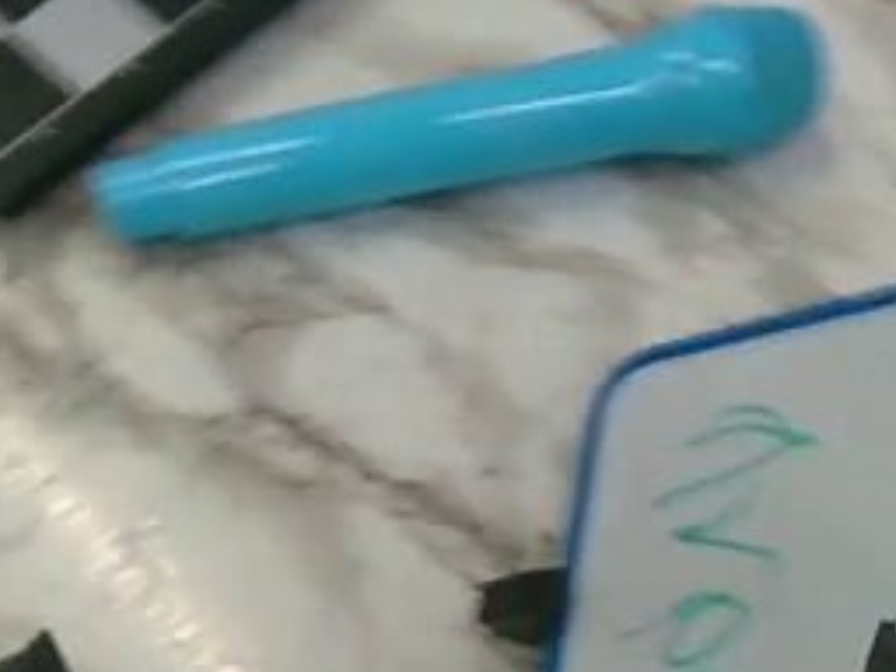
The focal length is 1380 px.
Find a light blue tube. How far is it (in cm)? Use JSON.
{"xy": [726, 78], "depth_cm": 43.4}
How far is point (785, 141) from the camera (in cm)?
48.0
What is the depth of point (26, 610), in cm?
39.4
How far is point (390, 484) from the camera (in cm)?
41.9
